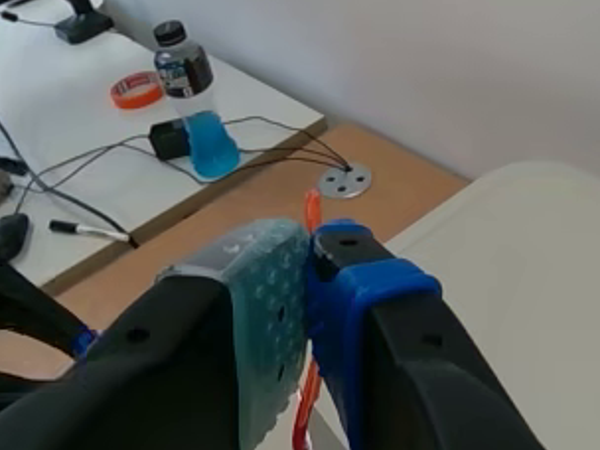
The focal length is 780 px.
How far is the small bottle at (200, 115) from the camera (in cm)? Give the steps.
True size ≈ 22.5 cm
Edges: (167, 22), (222, 174)
Apparent size = √((222 - 167)² + (174 - 22)²) = 162 px
Depth = focal length · true size / apparent size = 780 · 22.5 / 162 = 108.3 cm
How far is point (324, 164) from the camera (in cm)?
109.9
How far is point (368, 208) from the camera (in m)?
1.007
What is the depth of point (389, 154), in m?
1.089
